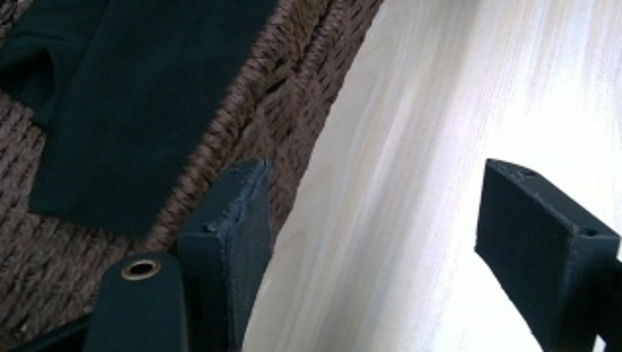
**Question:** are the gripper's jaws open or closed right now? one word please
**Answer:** open

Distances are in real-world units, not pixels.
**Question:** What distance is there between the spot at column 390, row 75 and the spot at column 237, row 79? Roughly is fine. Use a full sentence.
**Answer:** As the crow flies, the spot at column 390, row 75 to the spot at column 237, row 79 is 159 mm.

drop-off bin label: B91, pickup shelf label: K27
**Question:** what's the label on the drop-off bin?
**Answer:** B91

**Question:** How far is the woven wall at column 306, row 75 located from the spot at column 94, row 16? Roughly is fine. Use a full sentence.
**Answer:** The direct distance between the woven wall at column 306, row 75 and the spot at column 94, row 16 works out to 162 mm.

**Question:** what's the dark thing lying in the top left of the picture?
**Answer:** a dark green piece of cloth

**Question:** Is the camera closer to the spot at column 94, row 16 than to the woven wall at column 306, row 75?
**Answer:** no

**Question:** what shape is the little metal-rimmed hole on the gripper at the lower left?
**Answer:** it's round, like a small ring.

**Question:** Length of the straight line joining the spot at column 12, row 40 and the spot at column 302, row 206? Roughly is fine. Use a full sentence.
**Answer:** A straight line from the spot at column 12, row 40 to the spot at column 302, row 206 would be 220 mm long.

